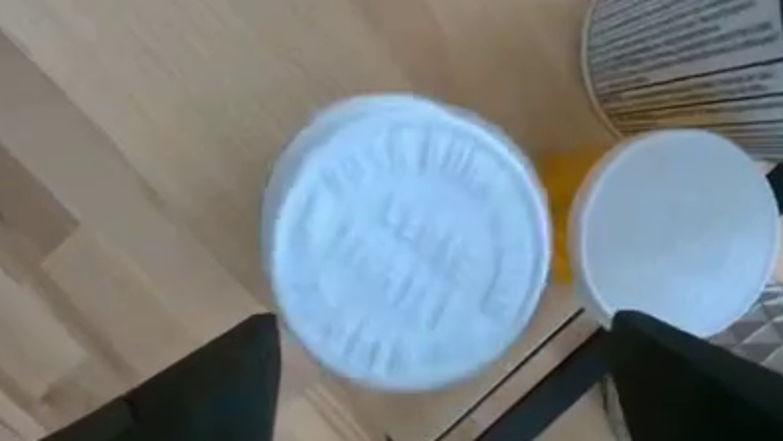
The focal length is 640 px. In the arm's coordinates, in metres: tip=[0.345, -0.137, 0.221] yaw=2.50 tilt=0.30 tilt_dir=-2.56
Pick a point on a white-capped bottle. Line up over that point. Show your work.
White-capped bottle: at (408, 267)
Spot straight below the gripper: (455, 337)
Error right in the picture ≈ -0.009 m
Error up in the picture ≈ 0.013 m
Picture right, in the arm's axes = (cos(yaw), sin(yaw)) = (cos(2.50), sin(2.50)) = (-0.801, 0.598)
Picture up, in the arm's axes = (-sin(yaw), cos(yaw)) = (-0.598, -0.801)
Move = error right × picture right + error up × picture up = -0.009 × (-0.801, 0.598) + 0.013 × (-0.598, -0.801) = (-0.001, -0.016) m
Target = tip + move = (0.345, -0.137) + (-0.001, -0.016) = (0.344, -0.153) m
Distance to move = √((-0.001)² + (-0.016)²) = 0.016 m
Lined up before moving (within 0.02 m)? 0.016 < 0.02, so yes
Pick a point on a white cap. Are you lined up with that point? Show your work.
White cap: at (673, 248)
Spot straight below the gripper: (455, 337)
Error right in the picture ≈ 0.046 m
Error up in the picture ≈ 0.014 m
Picture right, in the arm's axes = (cos(yaw), sin(yaw)) = (cos(2.50), sin(2.50)) = (-0.801, 0.598)
Picture up, in the arm's axes = (-sin(yaw), cos(yaw)) = (-0.598, -0.801)
Move = error right × picture right + error up × picture up = 0.046 × (-0.801, 0.598) + 0.014 × (-0.598, -0.801) = (-0.045, 0.016) m
Target = tip + move = (0.345, -0.137) + (-0.045, 0.016) = (0.300, -0.121) m
Distance to move = √((-0.045)² + 0.016²) = 0.048 m
Lined up (within 0.02 m)? 0.048 ≥ 0.02, so no
